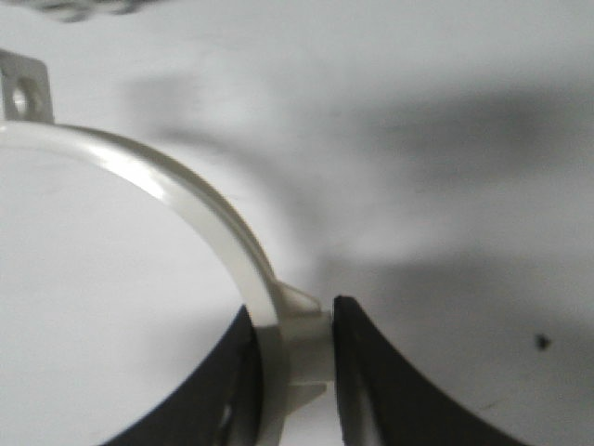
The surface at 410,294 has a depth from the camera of 151 millimetres.
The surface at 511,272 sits 146 millimetres from the camera.
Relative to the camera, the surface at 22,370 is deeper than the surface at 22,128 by 69 millimetres.
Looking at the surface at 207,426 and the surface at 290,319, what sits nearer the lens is the surface at 207,426.
